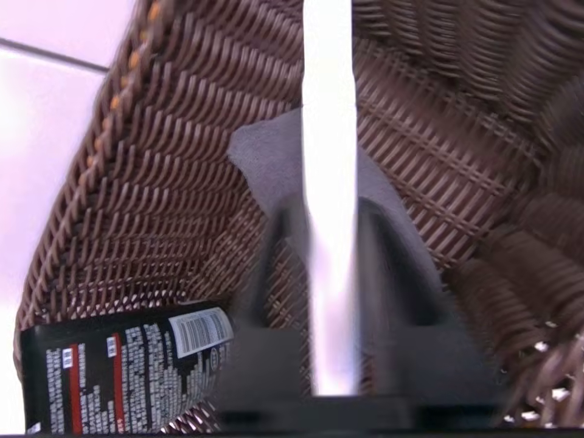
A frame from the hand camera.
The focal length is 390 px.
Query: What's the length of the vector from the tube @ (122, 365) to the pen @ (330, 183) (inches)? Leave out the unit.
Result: 5.0
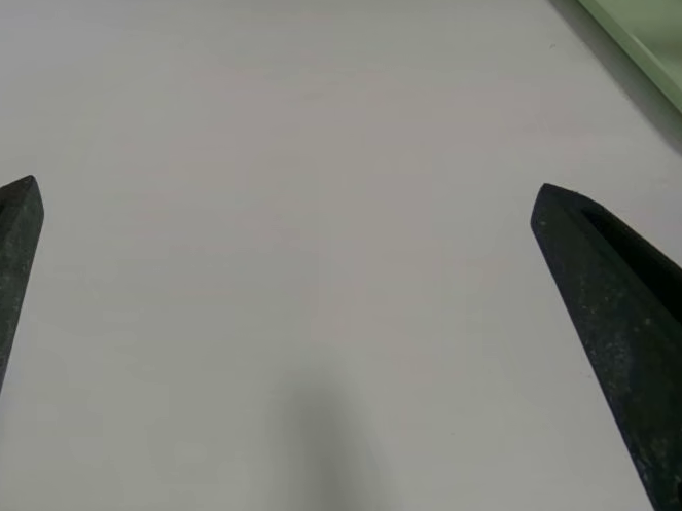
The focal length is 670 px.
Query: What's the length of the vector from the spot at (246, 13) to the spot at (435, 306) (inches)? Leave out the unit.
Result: 9.2
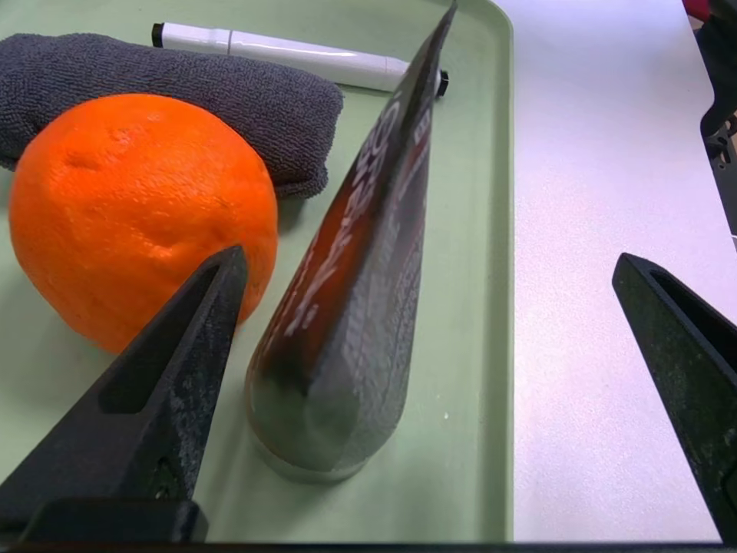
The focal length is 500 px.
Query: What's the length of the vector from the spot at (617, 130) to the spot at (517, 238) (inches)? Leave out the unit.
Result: 5.1
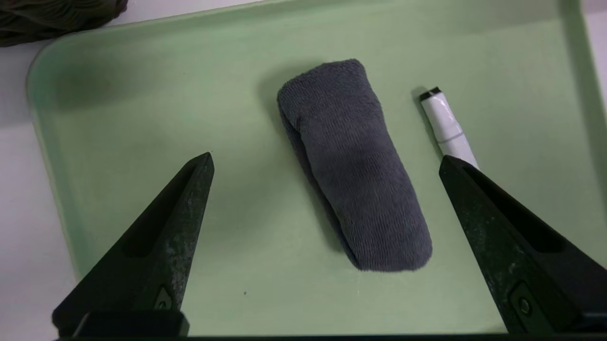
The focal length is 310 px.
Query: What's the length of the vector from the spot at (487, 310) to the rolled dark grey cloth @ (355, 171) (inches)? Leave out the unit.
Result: 6.4
